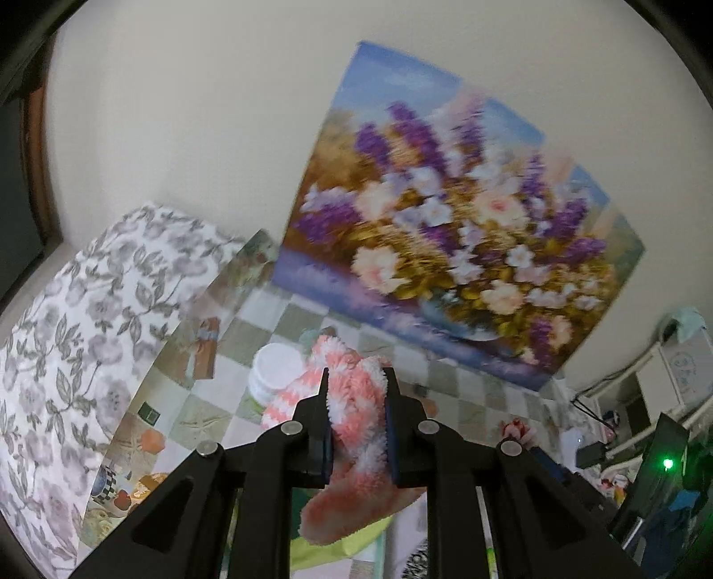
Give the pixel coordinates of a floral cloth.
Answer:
(80, 339)

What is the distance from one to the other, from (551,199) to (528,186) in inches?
1.76

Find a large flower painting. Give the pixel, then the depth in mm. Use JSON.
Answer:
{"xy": [445, 223], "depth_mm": 347}

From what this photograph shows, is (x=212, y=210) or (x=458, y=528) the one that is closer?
(x=458, y=528)

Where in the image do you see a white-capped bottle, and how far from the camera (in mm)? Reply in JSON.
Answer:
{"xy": [274, 374], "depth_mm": 235}

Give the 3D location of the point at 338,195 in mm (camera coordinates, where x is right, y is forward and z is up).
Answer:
(-23, 347, 149)

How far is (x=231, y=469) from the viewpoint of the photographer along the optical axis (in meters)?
0.06

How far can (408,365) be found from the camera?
1.386 ft

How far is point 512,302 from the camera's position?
39.1 cm

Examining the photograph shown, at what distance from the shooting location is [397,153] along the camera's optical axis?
0.31m

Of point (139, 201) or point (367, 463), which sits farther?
point (139, 201)

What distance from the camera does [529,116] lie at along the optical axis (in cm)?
24.4

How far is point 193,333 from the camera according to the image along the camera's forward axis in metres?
0.32

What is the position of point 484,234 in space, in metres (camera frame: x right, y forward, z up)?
(0.181, 0.345, 0.101)

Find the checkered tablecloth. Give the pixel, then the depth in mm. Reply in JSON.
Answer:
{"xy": [445, 370], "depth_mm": 440}

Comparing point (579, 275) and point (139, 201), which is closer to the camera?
point (579, 275)

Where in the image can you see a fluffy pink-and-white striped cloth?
(357, 414)

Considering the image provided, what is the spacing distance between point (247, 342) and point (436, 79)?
433 mm

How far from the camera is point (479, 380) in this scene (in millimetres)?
452

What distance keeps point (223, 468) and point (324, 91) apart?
44.7 cm

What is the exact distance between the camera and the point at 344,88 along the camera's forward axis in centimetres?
26.8

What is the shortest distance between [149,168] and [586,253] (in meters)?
0.88
